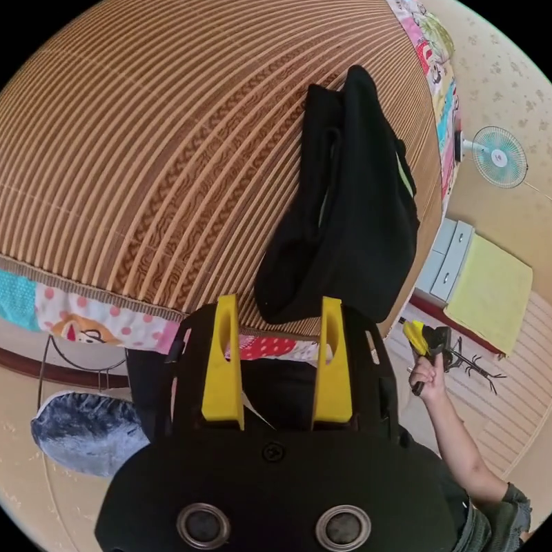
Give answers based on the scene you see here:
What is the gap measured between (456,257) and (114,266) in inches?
80.20

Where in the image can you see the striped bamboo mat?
(141, 136)

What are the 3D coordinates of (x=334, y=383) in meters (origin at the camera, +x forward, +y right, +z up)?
(0.066, 0.023, -0.041)

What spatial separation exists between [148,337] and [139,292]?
0.043 meters

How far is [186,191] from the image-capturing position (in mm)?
119

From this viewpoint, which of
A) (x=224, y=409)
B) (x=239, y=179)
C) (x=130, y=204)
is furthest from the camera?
(x=239, y=179)

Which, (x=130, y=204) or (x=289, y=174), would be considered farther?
(x=289, y=174)

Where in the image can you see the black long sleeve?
(348, 205)

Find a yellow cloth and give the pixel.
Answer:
(493, 291)

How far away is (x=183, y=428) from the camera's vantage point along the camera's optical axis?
0.162ft

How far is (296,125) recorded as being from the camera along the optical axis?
14.7 centimetres

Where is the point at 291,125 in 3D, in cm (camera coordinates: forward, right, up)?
(14.4, 1.2, 13.4)

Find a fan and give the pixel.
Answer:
(498, 157)

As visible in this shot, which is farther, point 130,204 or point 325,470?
point 130,204

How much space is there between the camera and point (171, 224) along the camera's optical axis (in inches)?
4.73

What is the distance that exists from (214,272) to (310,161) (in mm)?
125

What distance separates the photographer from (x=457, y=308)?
1.179 meters

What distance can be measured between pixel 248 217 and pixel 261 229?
0.055 ft

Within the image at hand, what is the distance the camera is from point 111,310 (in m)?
0.108

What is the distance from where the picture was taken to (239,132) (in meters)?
0.123

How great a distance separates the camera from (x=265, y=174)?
0.491 feet
